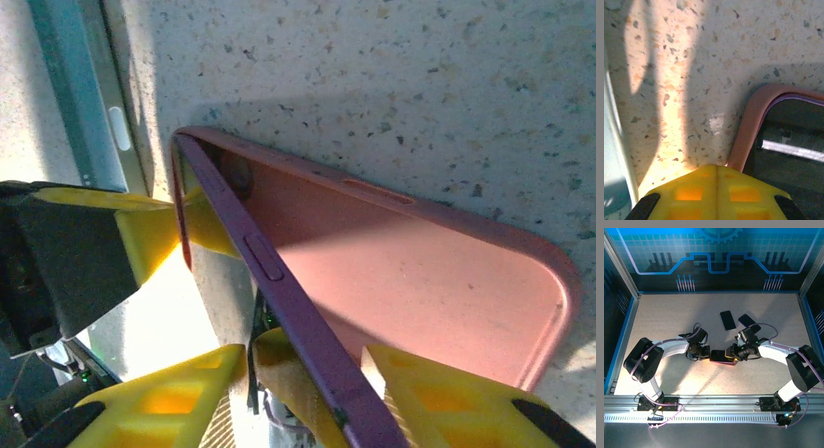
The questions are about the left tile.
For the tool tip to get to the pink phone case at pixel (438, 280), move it 3.9 centimeters right, 1.2 centimeters up and 2.0 centimeters forward.
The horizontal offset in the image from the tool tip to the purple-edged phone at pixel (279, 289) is 0.6 centimeters left.
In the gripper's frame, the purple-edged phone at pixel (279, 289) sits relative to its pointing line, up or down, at 2.2 centimeters up.
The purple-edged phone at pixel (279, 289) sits 8.4 centimeters from the camera.
